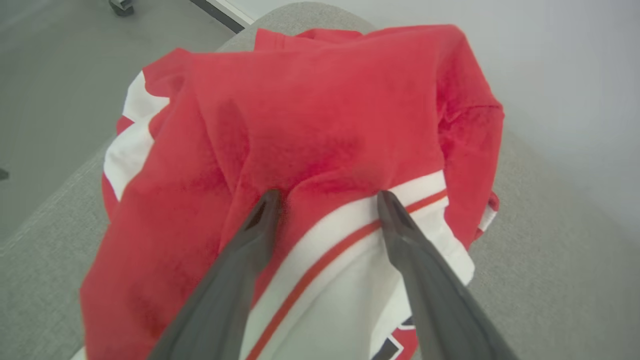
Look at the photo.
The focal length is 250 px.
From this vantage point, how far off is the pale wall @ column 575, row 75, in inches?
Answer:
That's 11.6 inches.
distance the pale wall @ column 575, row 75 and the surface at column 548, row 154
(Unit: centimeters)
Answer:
Just about 14.3 centimeters.
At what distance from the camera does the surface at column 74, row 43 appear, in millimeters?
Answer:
The surface at column 74, row 43 sits about 531 millimeters away.
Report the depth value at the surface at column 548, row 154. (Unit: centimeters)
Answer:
Depth: 39.2 centimeters.
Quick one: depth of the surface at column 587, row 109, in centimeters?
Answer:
Its depth is about 31.5 centimeters.
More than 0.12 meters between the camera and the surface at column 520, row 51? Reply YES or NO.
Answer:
YES
